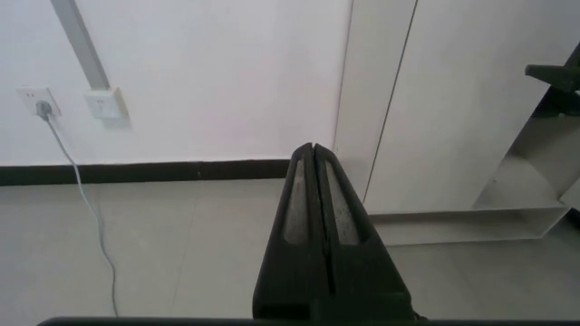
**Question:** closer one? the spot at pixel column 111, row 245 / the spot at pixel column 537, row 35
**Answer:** The spot at pixel column 537, row 35.

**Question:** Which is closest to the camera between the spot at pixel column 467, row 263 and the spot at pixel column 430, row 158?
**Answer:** The spot at pixel column 430, row 158.

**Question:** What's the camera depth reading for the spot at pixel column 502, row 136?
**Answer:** 603 mm.

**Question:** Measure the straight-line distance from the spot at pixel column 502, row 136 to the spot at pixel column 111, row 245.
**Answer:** 988 mm.

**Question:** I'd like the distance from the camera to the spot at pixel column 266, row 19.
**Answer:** 699 mm.

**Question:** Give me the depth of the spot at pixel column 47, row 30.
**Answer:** 666 mm.

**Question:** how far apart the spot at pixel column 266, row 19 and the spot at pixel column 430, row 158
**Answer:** 492 mm.

